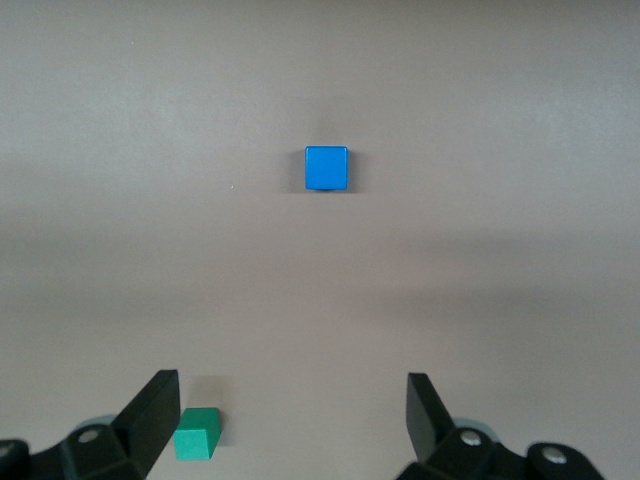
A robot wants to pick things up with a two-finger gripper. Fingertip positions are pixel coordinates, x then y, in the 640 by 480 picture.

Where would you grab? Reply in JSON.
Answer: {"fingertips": [[176, 430], [222, 433]]}

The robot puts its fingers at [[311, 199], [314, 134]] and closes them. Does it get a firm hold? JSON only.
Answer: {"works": true}

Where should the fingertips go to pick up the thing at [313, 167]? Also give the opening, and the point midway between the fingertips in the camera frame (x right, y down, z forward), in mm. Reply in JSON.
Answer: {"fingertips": [[298, 168], [355, 168]], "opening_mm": 71, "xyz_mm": [6, -92, 485]}

